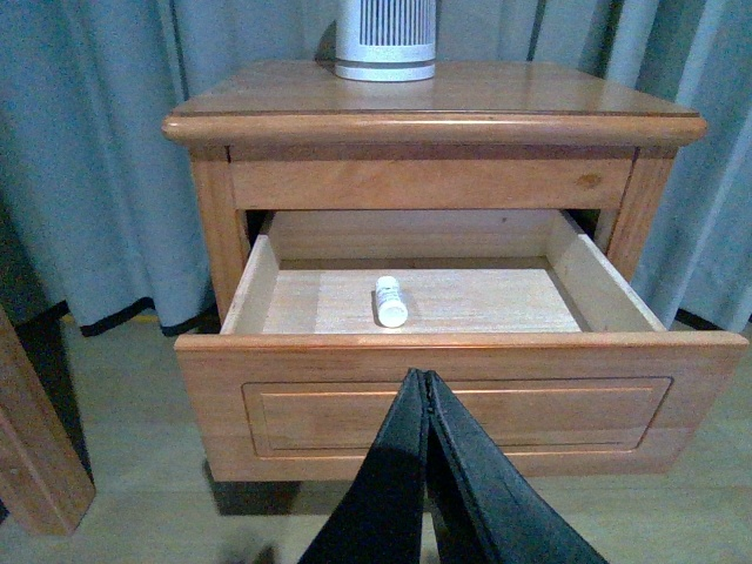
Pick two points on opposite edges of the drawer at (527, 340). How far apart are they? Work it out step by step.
Actual span ≈ 35.5 cm
Endpoints: (176, 347), (740, 337)
Span in pixels = √((740 - 176)² + (347 - 337)²) = 564 px
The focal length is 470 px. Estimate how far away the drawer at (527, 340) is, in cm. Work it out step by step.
Depth = focal length × actual span / span in pixels = 470 × 35.5 / 564 = 29.6 cm
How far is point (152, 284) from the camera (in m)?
0.870
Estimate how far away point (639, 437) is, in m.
0.337
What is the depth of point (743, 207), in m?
0.860
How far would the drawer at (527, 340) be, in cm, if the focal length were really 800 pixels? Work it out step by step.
Depth = focal length × actual span / span in pixels = 800 × 35.5 / 564 = 50.4 cm
